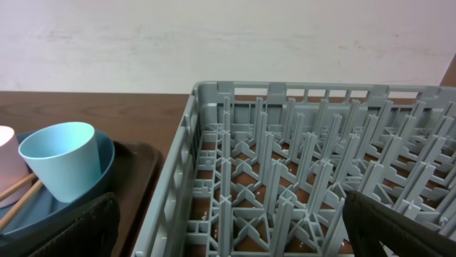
From the viewpoint of someone looking out from the camera, is the blue plate at pixel (43, 209) on their right or left?
left
Using clock directions with 12 straight ahead, is the pink cup at pixel (13, 166) nearer 3 o'clock or 9 o'clock for someone behind the camera facing the same way?
9 o'clock
Which side of the image centre has room free of the pink cup at pixel (13, 166), left or right?
right
